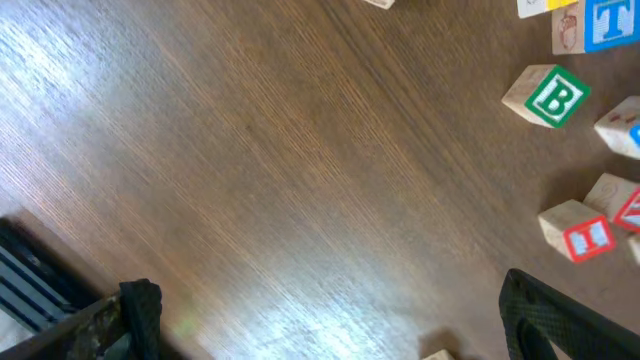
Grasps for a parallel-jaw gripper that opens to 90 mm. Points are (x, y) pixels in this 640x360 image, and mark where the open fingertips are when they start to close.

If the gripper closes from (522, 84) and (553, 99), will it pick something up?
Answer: No

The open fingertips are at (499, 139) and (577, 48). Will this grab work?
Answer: No

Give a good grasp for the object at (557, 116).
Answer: [[495, 72], [580, 111]]

